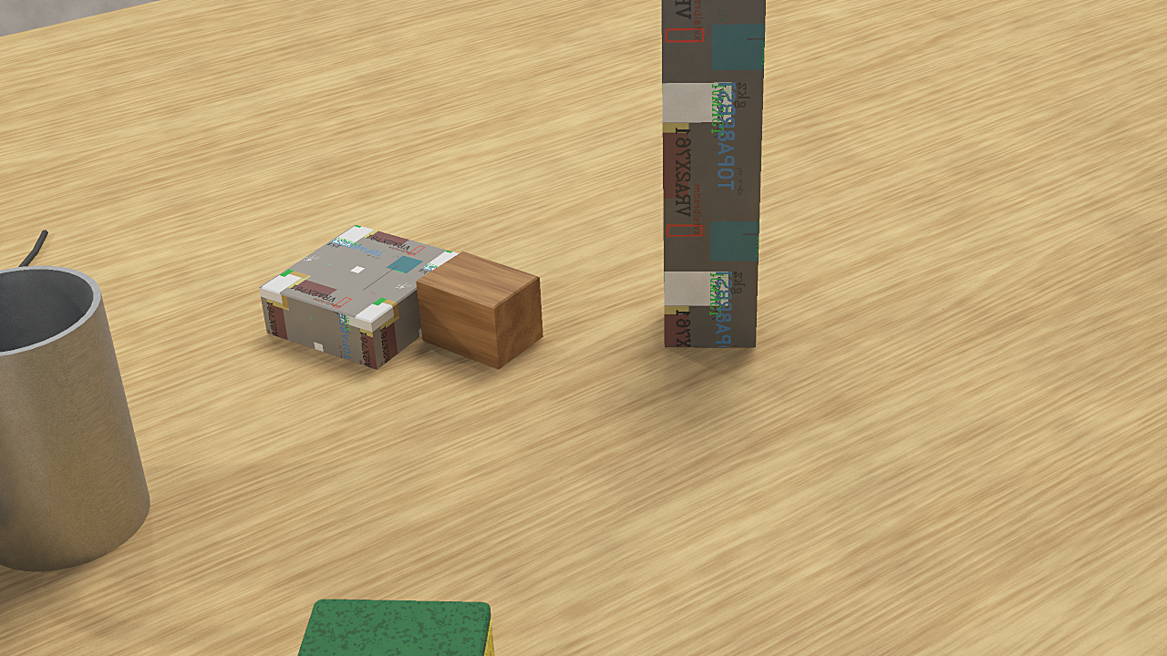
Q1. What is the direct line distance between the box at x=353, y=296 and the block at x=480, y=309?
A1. 7.2 cm

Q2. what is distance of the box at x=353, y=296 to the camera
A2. 76.9 cm

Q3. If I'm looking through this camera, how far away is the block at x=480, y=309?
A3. 74.5 cm

